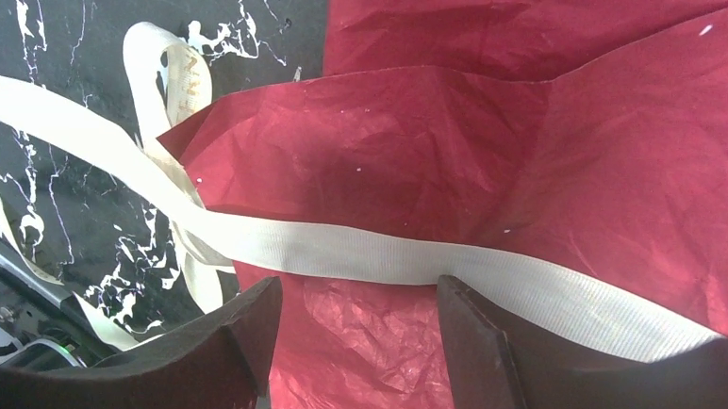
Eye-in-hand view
The TCP must translate sideways to align with the red paper at x=588, y=170, by 79 millimeters to the right.
Depth-wise, along the approach, the red paper at x=588, y=170 lies in front of the fingers by 13 millimeters.
